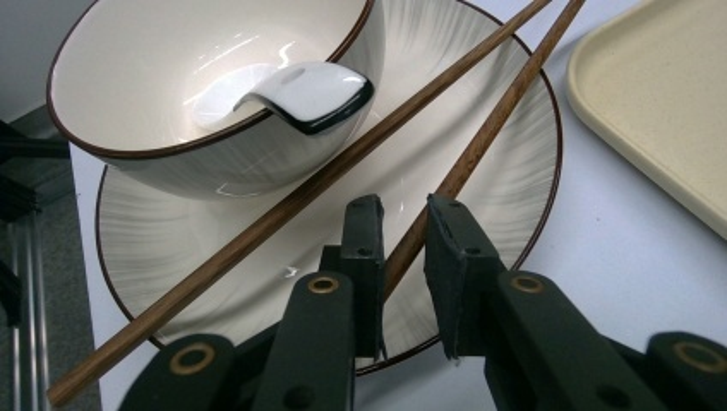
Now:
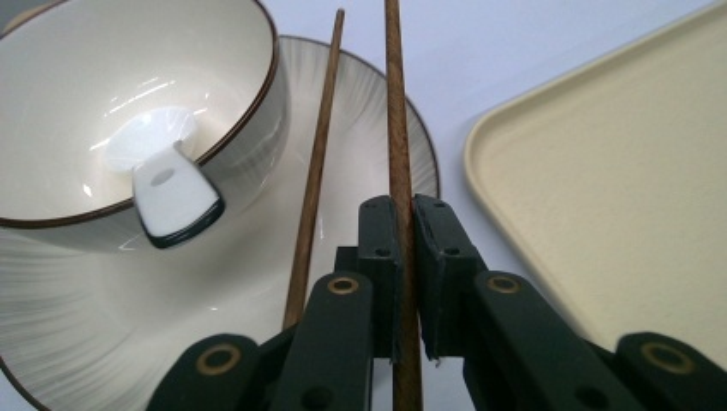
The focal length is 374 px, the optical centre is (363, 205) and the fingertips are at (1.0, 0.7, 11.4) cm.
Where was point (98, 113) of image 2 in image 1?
[188, 70]
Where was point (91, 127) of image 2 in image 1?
[183, 83]
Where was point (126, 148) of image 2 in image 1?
[213, 104]
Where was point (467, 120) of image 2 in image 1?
[565, 47]
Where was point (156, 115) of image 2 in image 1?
[242, 73]
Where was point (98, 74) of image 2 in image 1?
[187, 30]
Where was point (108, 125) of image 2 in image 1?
[197, 83]
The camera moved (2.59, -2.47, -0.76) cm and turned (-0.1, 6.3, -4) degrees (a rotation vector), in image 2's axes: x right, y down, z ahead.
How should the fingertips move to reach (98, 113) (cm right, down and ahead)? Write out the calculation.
Same point in image 1: (188, 70)
Lens distortion: small
With the camera's turn undone = (188, 70) rotated by (0.1, -6.3, 4) degrees = (146, 47)
Parallax in y = 47 - 113 = -66 px
Pixels from centre = 47 - 205 = -158 px
Depth = (focal length * move down - pixels from centre * move ahead) / parallax = (374 * (-2.47) - (-158) * (-0.76)) / (-66) = (-923.78 - 120.08) / (-66) = -1043.86 / (-66) = 15.8 cm
Right of the camera ≈ -11.4 cm
Down from the camera ≈ -3.9 cm
From the fingertips = (right, down, depth) - fingertips = (-11.4, -3.9, 15.8) - (1.0, 0.7, 11.4) = (-12.4, -4.6, 4.4) cm
If I closed now, would that point be between the fingertips? no
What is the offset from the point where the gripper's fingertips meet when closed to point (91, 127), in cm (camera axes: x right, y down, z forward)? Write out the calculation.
Same point in image 1: (183, 83)
Lens distortion: small
With the camera's turn undone = (183, 83) rotated by (0.1, -6.3, 4) degrees = (139, 60)
Parallax in y = 60 - 127 = -67 px
Pixels from centre = 60 - 205 = -145 px
Depth = (focal length * move down - pixels from centre * move ahead) / parallax = (374 * (-2.47) - (-145) * (-0.76)) / (-67) = (-923.78 - 110.2) / (-67) = -1033.98 / (-67) = 15.4 cm
Right of the camera ≈ -11.4 cm
Down from the camera ≈ -3.3 cm
From the fingertips = (right, down, depth) - fingertips = (-11.4, -3.3, 15.4) - (1.0, 0.7, 11.4) = (-12.4, -4.0, 4.0) cm
If I closed now, would that point be between the fingertips? no
